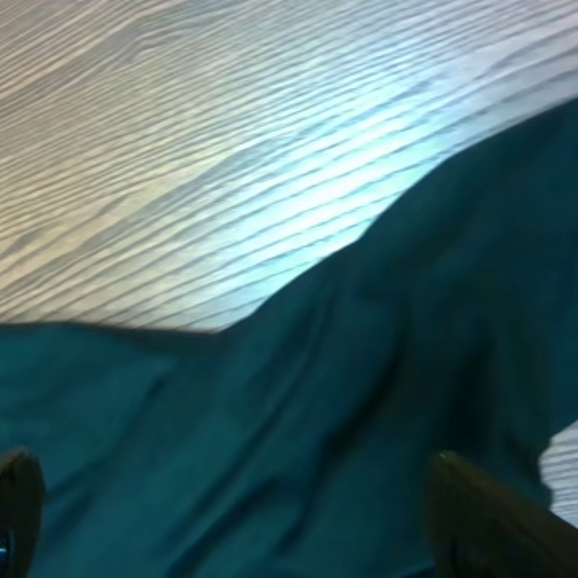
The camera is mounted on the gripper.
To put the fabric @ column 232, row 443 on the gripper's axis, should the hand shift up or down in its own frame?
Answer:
down
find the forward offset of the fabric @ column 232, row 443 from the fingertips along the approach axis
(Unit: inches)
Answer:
6.8
